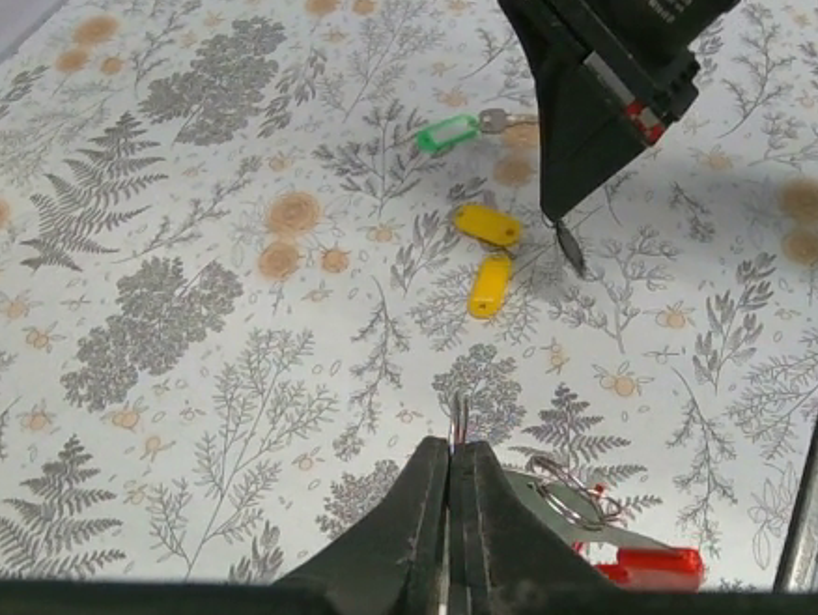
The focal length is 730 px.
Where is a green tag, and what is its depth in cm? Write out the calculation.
Position in the image: (456, 129)
Endpoints: (417, 145), (476, 121)
Size in pixels = √((476 − 417)² + (145 − 121)²) = 64 px
Real size ≈ 4.9 cm
Distance from the camera = focal length × real size / size in pixels = 730 × 4.9 / 64 = 55.9 cm
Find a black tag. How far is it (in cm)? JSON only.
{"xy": [564, 238], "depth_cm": 44.2}
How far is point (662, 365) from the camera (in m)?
0.438
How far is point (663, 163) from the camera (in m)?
0.517
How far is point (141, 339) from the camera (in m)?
0.473
